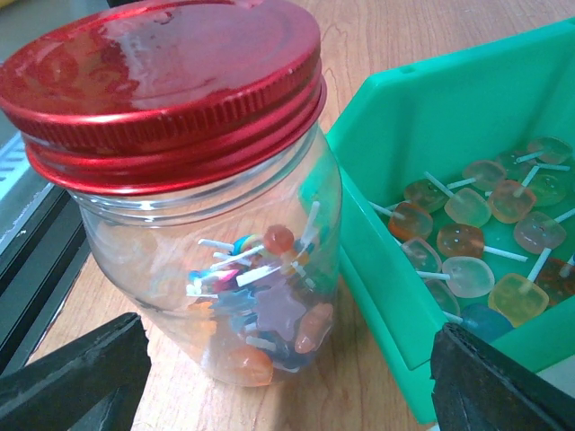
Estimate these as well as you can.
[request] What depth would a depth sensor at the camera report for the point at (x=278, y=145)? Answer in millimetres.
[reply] 67
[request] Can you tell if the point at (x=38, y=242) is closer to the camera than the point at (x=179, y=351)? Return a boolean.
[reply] false
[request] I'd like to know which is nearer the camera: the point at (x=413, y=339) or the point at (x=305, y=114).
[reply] point at (x=305, y=114)
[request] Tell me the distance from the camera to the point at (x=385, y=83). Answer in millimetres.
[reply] 145
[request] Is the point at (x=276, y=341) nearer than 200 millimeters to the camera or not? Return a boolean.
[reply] true
